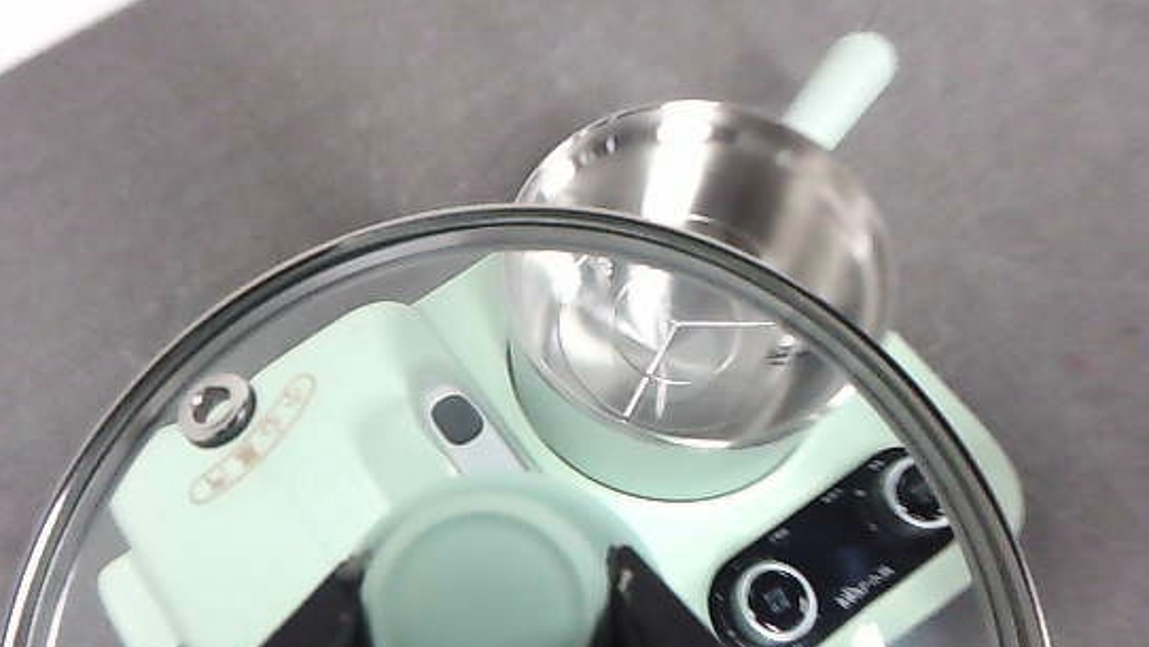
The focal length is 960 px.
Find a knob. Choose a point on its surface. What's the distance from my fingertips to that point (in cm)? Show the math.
Where the fingertips would meet: pixel (494, 587), depth ~ 12.3 cm
Knob: pixel (774, 597), depth ~ 40.0 cm
Forward = object depth - fingertip depth = 40.0 - 12.3 = 27.7 cm
Right of the fingertips ~ 11.8 cm
Down from the fingertips ~ 7.0 cm
Distance = sqrt(forward**2 + right**2 + down**2) = sqrt(27.7**2 + 11.8**2 + 7.0**2) = 30.9 cm
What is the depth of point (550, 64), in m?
0.60
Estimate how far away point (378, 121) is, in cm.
58.9
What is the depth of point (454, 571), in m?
0.11
